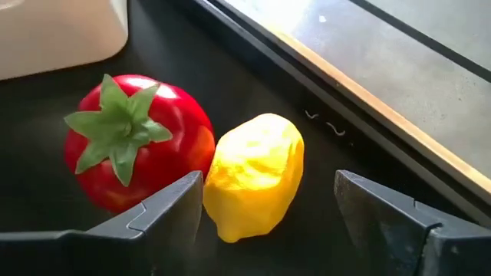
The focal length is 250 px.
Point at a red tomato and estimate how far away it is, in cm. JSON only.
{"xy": [141, 150], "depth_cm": 10.5}
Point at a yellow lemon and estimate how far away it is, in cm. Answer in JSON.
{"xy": [253, 172], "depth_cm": 11.5}
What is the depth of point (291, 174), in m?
0.124
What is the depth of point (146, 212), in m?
0.067
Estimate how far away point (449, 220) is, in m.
0.064
